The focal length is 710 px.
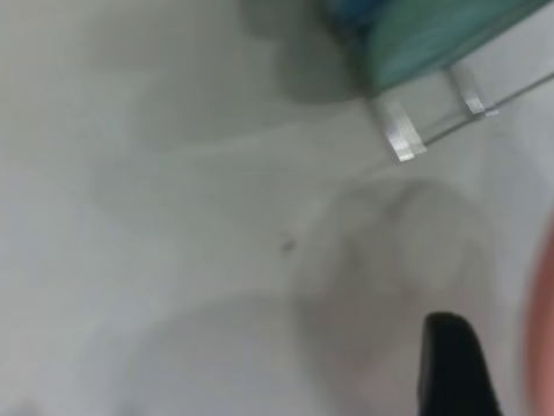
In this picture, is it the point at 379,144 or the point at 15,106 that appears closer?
the point at 15,106

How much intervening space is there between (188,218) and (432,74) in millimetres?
190

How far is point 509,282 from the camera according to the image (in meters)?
0.405

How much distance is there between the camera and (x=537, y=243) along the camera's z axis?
0.432m

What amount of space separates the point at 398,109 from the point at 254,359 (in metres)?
0.172

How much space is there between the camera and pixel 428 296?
1.194 ft

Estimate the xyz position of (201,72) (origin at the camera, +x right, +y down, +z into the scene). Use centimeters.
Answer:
(-3.4, -6.1, 32.0)

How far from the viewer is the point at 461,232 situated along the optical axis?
0.394 m

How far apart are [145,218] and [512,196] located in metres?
0.247

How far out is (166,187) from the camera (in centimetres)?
29.2

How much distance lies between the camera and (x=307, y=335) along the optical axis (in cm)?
31.2

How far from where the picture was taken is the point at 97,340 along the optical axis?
0.257 meters

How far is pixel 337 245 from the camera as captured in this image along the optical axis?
1.110 feet

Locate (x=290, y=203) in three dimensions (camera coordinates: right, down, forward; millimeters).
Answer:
(6, -2, 328)

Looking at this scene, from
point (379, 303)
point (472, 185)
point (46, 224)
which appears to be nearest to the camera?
point (46, 224)

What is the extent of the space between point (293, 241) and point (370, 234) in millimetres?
49

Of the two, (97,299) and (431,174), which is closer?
(97,299)

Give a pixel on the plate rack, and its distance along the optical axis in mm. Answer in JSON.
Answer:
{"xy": [436, 119], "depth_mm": 406}
